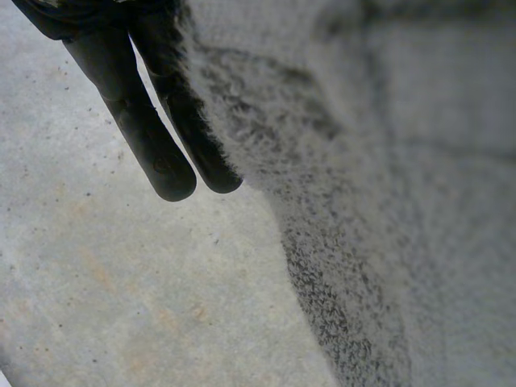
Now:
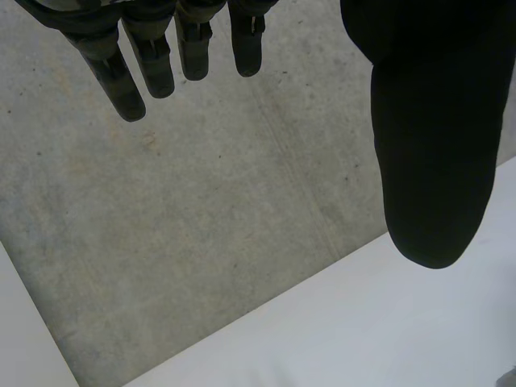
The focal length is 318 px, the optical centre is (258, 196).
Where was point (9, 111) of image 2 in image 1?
[60, 325]
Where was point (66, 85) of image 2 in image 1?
[108, 281]
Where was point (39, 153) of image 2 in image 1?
[94, 360]
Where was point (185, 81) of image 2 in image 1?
[217, 240]
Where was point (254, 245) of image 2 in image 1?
out of view
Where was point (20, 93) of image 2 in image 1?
[68, 304]
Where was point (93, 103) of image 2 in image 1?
[136, 291]
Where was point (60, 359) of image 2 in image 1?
out of view
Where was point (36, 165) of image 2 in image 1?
[94, 374]
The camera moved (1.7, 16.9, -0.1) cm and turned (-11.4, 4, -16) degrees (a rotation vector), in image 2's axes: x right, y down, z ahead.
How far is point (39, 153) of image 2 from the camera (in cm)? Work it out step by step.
In image 1: (94, 360)
Lens distortion: small
Corrected for the turn = (94, 360) rotated by (11.4, -4, 16) degrees = (47, 241)
Shift in y = 241 - 153 = 88 px
Pixels from centre = 241 - 196 = 45 px
Depth = (focal length * move down - pixels from centre * move ahead) / shift = (318 * 16.9 - 45 * (-0.1)) / 88 = (5374.2 - (-4.5)) / 88 = 5378.7 / 88 = 61.1 cm
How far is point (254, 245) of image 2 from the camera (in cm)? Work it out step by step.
In image 1: out of view, so can't triangulate
Depth ~ 67.0 cm
